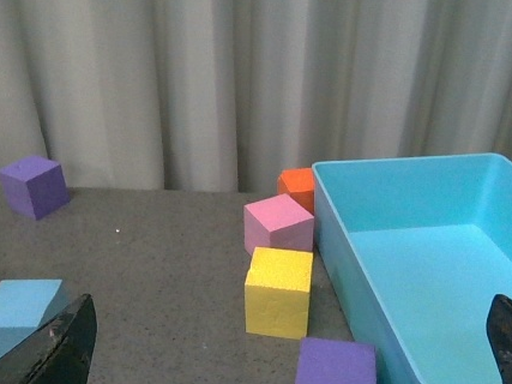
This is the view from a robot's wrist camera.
How far ahead of the fingertips, along the gripper's axis, is the blue block at (22, 305)?
23 cm
How far is the blue block at (22, 305) displaced sideways from the gripper fingers?
left by 20 cm
